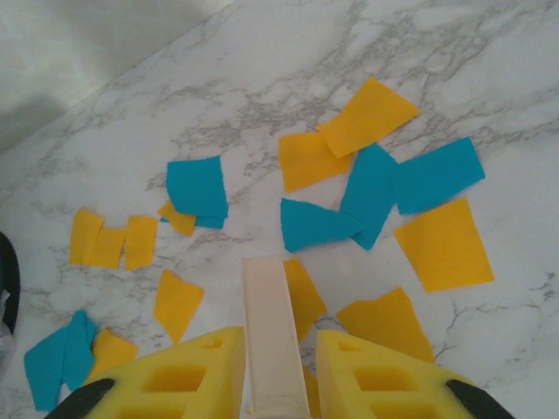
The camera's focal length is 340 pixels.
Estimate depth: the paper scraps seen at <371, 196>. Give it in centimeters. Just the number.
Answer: 24.7
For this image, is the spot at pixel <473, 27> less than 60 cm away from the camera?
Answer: Yes.
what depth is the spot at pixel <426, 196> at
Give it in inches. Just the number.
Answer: 9.1
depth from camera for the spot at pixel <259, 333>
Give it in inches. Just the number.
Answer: 6.0
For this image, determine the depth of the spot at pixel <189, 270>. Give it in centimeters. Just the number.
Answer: 30.2
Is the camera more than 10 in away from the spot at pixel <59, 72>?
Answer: Yes.
